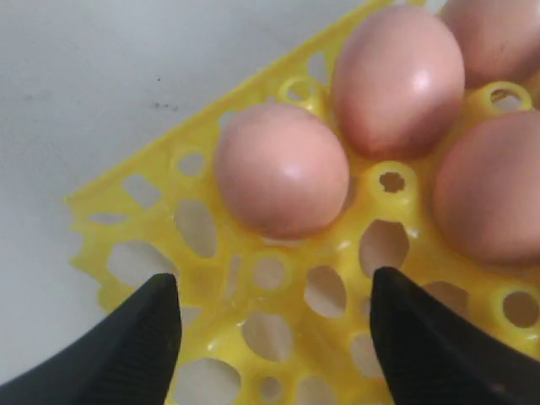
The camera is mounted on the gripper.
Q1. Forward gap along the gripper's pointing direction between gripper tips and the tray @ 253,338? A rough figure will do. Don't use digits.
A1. Three centimetres

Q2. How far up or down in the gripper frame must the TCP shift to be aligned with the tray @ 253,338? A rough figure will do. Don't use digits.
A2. Four centimetres down

